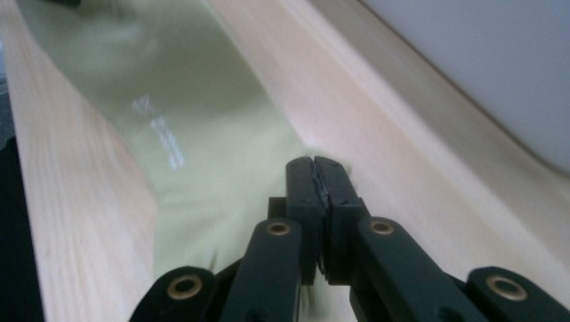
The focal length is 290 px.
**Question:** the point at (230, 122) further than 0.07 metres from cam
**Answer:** yep

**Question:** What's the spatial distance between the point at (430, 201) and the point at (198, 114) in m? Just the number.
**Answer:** 0.131

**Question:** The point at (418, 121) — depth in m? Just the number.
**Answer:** 0.163

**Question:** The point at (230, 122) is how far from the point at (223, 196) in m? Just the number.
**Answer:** 0.046

